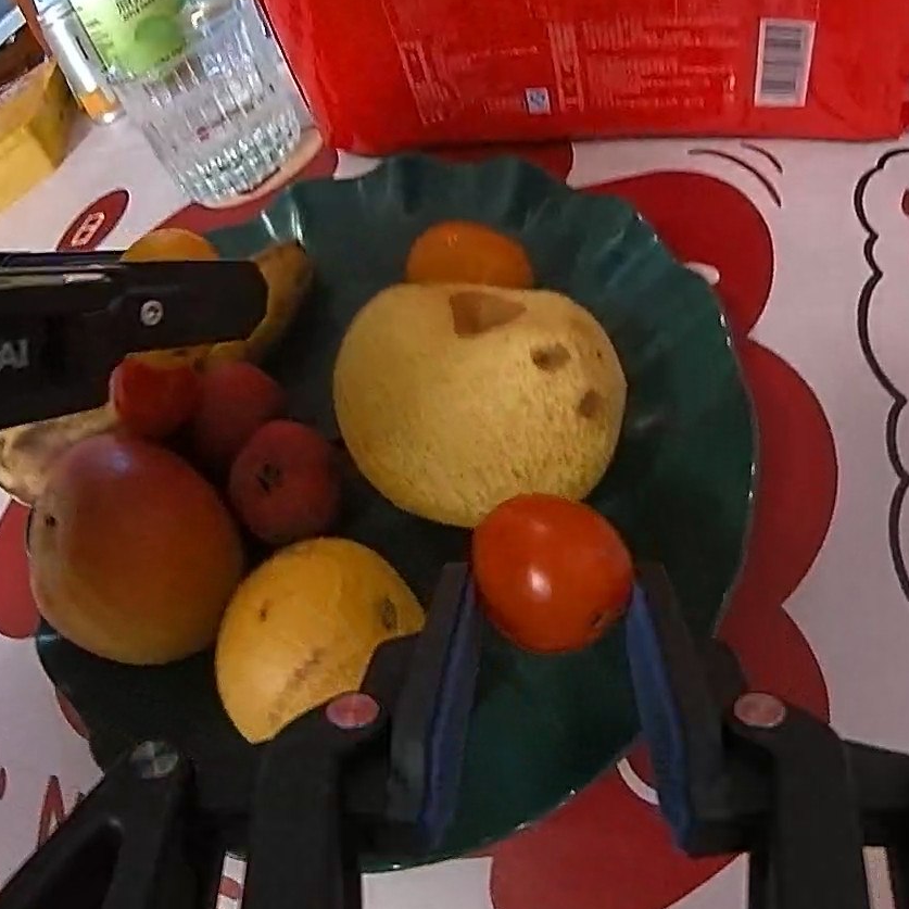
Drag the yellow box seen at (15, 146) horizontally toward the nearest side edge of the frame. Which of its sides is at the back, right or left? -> right
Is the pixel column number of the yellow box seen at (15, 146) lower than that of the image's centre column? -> yes
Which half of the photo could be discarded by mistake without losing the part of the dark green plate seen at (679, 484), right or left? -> left
